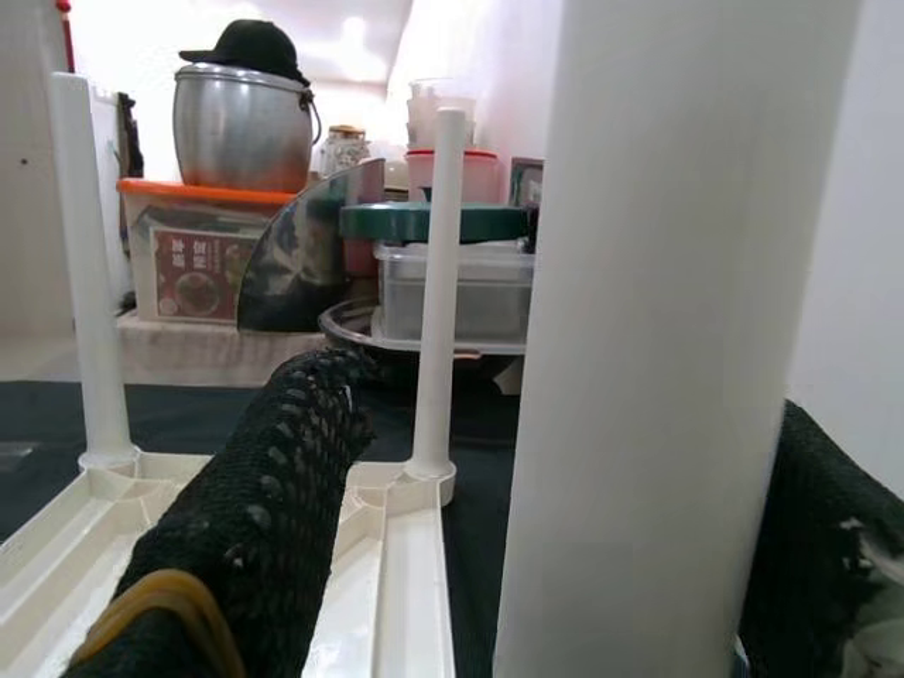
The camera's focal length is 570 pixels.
Operator: Camera distance of the metal pot at pixel [240, 120]? (Unit: centimeters) Answer in JSON.
Robot: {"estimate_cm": 107.5}
Operator: Give me the width of the metal pot at pixel [240, 120], please. (Unit: centimeters) Answer in JSON.
Robot: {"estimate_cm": 26.0}
